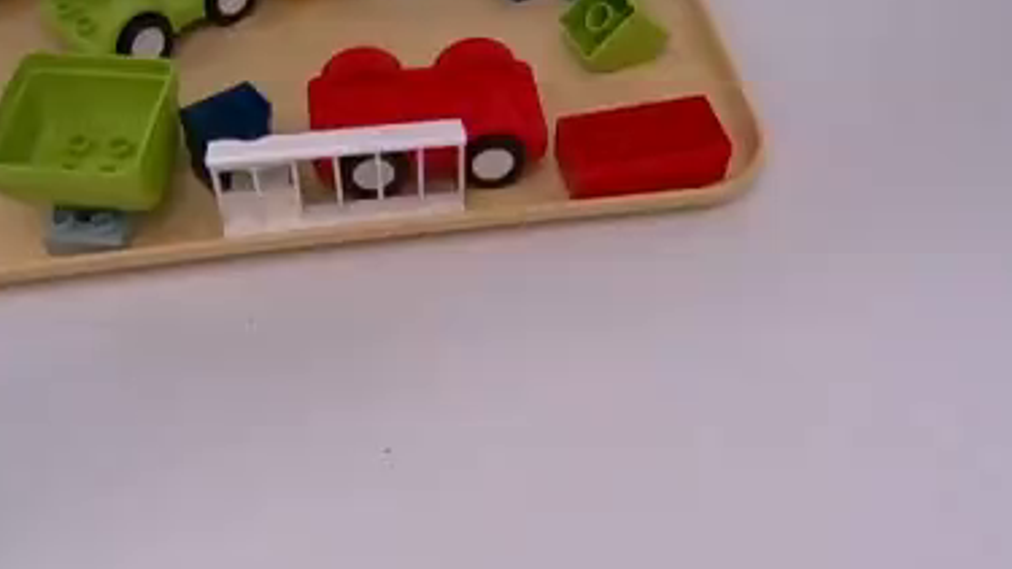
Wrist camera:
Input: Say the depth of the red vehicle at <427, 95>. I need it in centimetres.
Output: approx. 42.9 cm
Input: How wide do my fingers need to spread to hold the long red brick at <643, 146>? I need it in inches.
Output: approx. 1.4 in
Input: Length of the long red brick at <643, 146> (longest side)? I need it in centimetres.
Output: approx. 6.9 cm
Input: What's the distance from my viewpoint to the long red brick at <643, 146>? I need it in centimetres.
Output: approx. 42.1 cm
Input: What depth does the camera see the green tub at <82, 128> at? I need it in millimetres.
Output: approx. 423 mm
